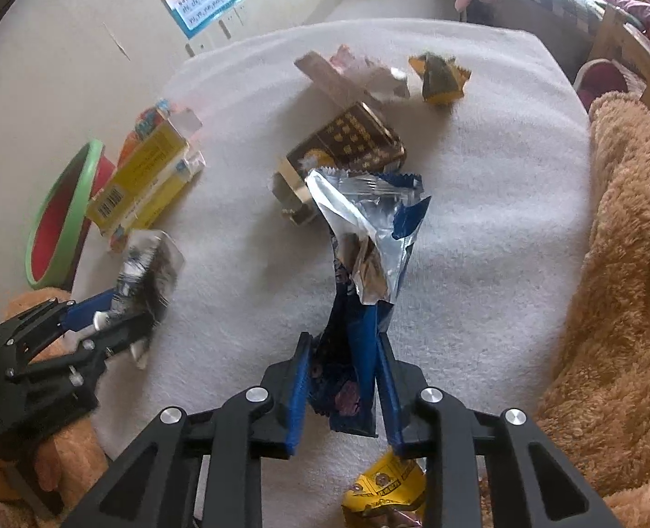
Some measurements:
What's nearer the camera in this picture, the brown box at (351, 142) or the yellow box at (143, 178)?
brown box

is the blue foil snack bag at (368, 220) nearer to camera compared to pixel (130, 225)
yes

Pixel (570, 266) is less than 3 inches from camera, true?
no

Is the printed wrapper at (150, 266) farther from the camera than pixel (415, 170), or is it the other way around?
pixel (415, 170)

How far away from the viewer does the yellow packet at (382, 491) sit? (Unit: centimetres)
10.2

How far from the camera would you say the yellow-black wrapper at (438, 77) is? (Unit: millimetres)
161

